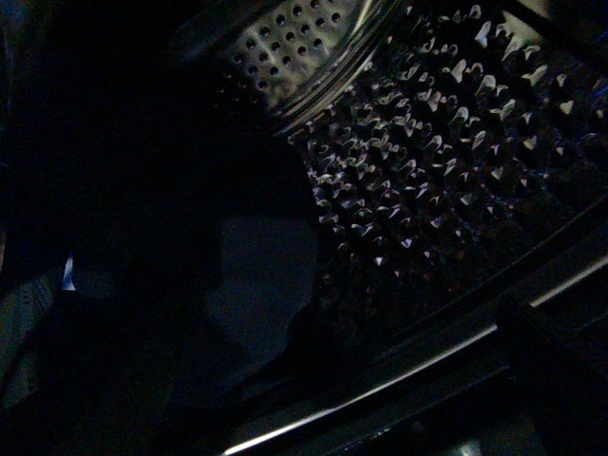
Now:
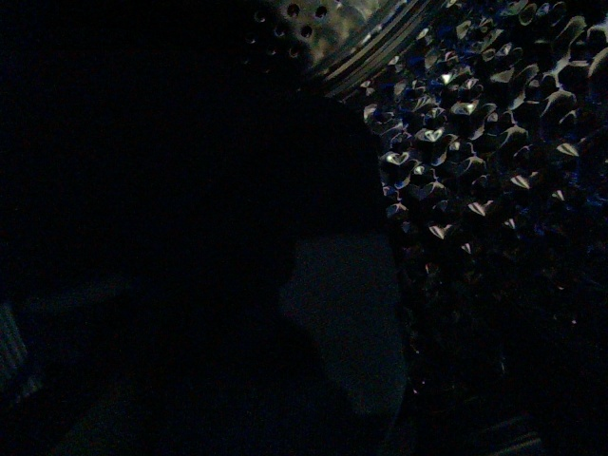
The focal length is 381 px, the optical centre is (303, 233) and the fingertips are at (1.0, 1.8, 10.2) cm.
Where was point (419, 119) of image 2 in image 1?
[346, 150]
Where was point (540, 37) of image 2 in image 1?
[421, 94]
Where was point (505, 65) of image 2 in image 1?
[401, 113]
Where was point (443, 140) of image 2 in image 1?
[362, 165]
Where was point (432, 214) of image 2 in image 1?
[354, 218]
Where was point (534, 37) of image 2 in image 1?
[418, 95]
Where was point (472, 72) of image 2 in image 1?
[381, 117]
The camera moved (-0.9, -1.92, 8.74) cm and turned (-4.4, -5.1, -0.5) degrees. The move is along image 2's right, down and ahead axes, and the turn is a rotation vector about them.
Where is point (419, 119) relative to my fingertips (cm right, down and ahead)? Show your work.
In image 1: (346, 150)
Lens distortion: small
Without the rotation = (346, 150) rotated by (4.4, 5.1, 0.5) degrees = (383, 118)
Parallax in x = 383 - 419 = -36 px
Pixels from centre = 383 - 303 = 80 px
Depth = (focal length * move right - pixels from centre * move ahead) / parallax = (381 * (-0.9) - 80 * 8.74) / (-36) = (-342.9 - 699.2) / (-36) = -1042.1 / (-36) = 28.9 cm
Right of the camera ~ 8.9 cm
Down from the camera ~ -8.8 cm
From the fingertips = (right, down, depth) - fingertips = (8.9, -8.8, 28.9) - (1.0, 1.8, 10.2) = (7.9, -10.6, 18.7) cm
Would the fingertips close on that exact spot? no
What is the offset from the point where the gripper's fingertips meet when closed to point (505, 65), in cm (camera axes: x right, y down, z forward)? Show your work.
In image 1: (401, 113)
Lens distortion: small
Without the rotation = (401, 113) rotated by (4.4, 5.1, 0.5) degrees = (443, 77)
Parallax in x = 443 - 505 = -62 px
Pixels from centre = 443 - 303 = 140 px
Depth = (focal length * move right - pixels from centre * move ahead) / parallax = (381 * (-0.9) - 140 * 8.74) / (-62) = (-342.9 - 1223.6) / (-62) = -1566.5 / (-62) = 25.3 cm
Right of the camera ~ 13.7 cm
Down from the camera ~ -11.3 cm
From the fingertips = (right, down, depth) - fingertips = (13.7, -11.3, 25.3) - (1.0, 1.8, 10.2) = (12.7, -13.1, 15.1) cm
Would the fingertips close on that exact spot? no
